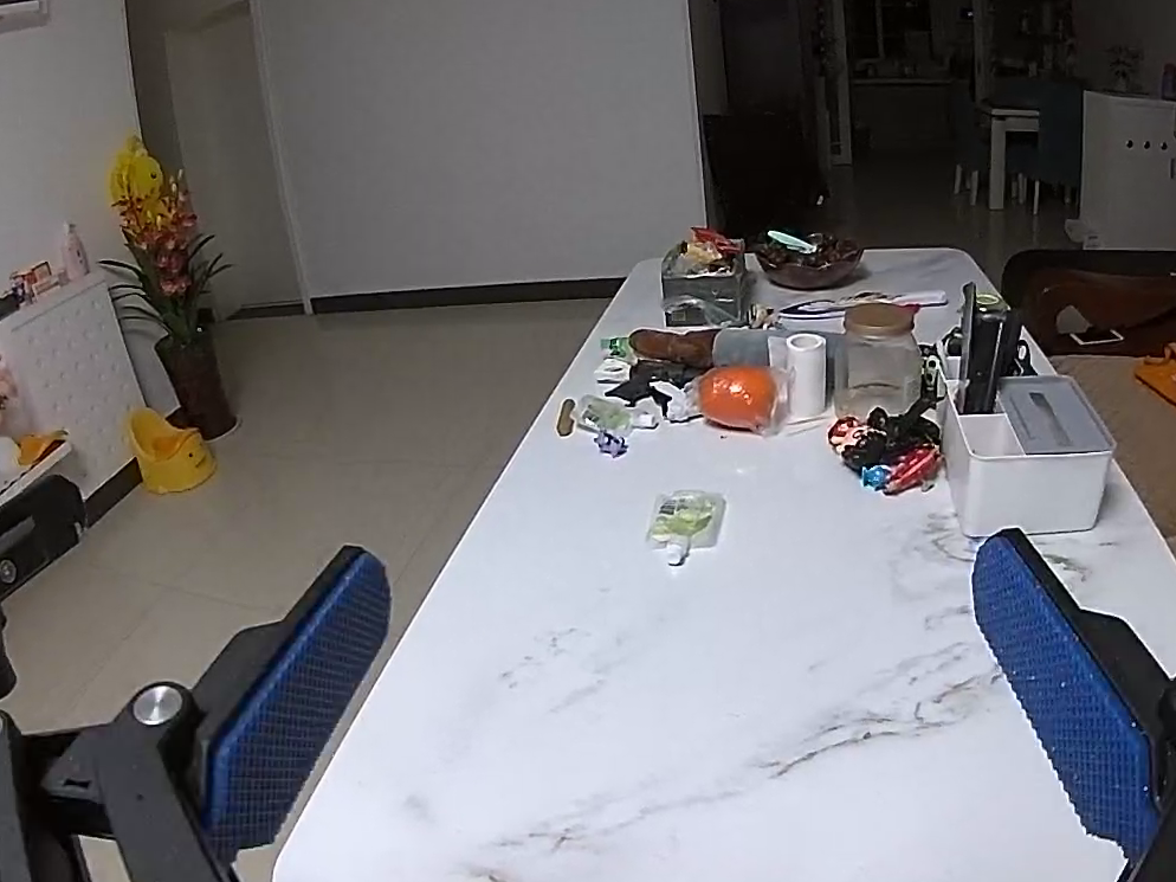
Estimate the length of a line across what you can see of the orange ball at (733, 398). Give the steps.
Actual size ~ 10.6 cm
Endpoints: (697, 398), (777, 398)
Apparent size = 777 - 697 = 80 px
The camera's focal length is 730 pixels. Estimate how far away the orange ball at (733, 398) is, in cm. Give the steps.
Depth = focal length * actual size / apparent size = 730 * 10.6 / 80 = 96.7 cm
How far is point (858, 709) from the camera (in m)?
0.533
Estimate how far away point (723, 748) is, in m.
0.513
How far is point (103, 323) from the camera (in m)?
2.158
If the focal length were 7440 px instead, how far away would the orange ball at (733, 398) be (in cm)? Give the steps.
Depth = focal length * actual size / apparent size = 7440 * 10.6 / 80 = 985.8 cm
